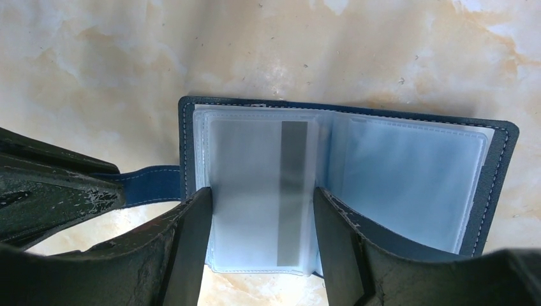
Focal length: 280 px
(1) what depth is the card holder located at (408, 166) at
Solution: Approximately 12.3 cm
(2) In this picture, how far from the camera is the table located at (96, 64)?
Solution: Approximately 15.3 cm
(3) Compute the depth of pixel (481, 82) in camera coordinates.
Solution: Approximately 13.0 cm
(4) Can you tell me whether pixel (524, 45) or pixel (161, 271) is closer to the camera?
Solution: Pixel (161, 271)
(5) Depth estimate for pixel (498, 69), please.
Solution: Approximately 12.8 cm
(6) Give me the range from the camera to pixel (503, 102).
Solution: Approximately 13.2 cm
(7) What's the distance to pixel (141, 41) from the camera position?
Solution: Approximately 14.6 cm
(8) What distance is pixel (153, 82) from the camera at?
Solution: Approximately 15.2 cm
